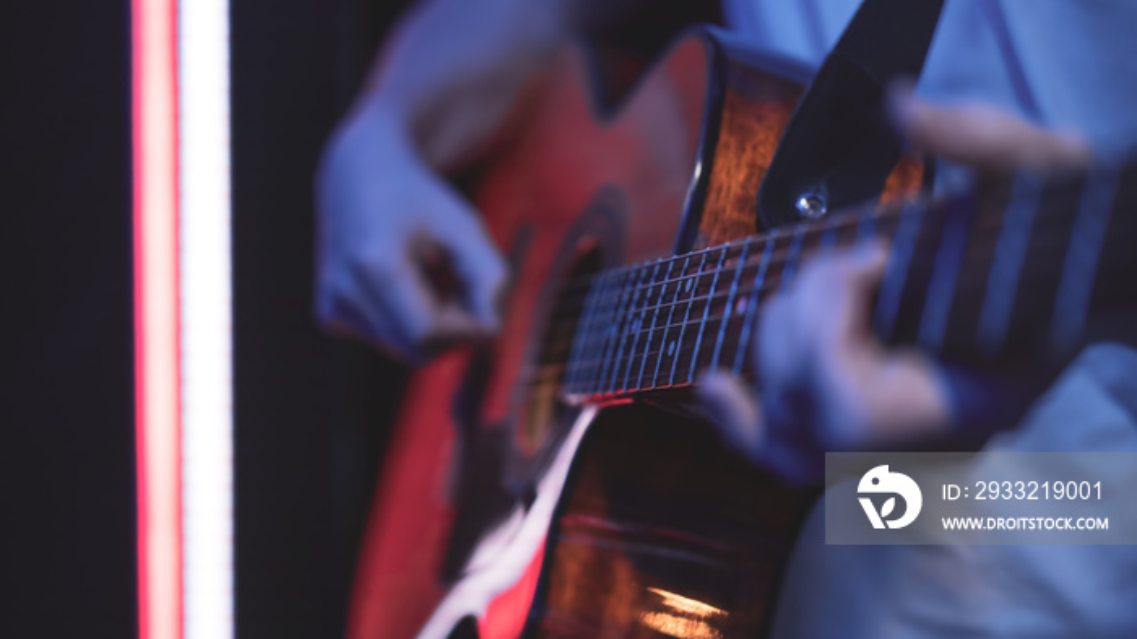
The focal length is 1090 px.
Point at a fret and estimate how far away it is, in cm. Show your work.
Location: (1082, 259)
Opposite edges: (1059, 348), (1103, 169)
Apparent span = sqrt((1103 - 1059)**2 + (348 - 169)**2) = 184 px
Physical span ~ 4.7 cm
Distance from the camera = focal length * physical span / apparent span = 1090 * 4.7 / 184 = 27.8 cm
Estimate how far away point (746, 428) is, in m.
0.344
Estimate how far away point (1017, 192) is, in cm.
29.2
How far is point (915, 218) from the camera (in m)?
0.314
